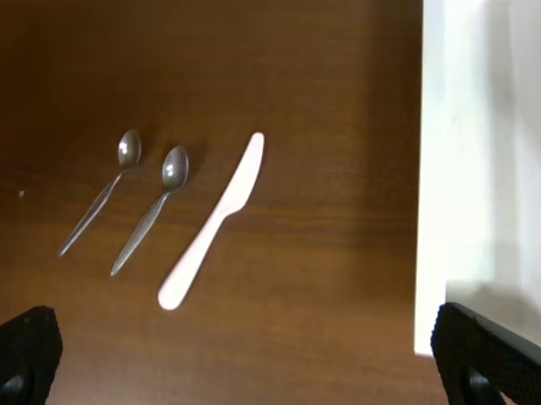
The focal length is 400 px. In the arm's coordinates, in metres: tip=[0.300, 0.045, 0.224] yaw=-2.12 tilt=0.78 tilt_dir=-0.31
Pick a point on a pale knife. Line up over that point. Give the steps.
Pale knife: at (213, 224)
Spot straight below the gripper: (315, 315)
Gap right in the image ≈ -0.086 m
Gap up in the image ≈ 0.076 m
Image right, in the arm's axes = (cos(yaw), sin(yaw)) = (cos(-2.12), sin(-2.12)) = (-0.522, -0.853)
Image up, in the arm's axes = (-sin(yaw), cos(yaw)) = (0.853, -0.522)
Move = gap right × image right + gap up × image up = -0.086 × (-0.522, -0.853) + 0.076 × (0.853, -0.522) = (0.110, 0.034) m
New position = tip + move = (0.300, 0.045) + (0.110, 0.034) = (0.410, 0.079) m
Distance to move = √(0.110² + 0.034²) = 0.115 m
Lined up to begin with (within 0.02 m)? 0.115 ≥ 0.02, so no
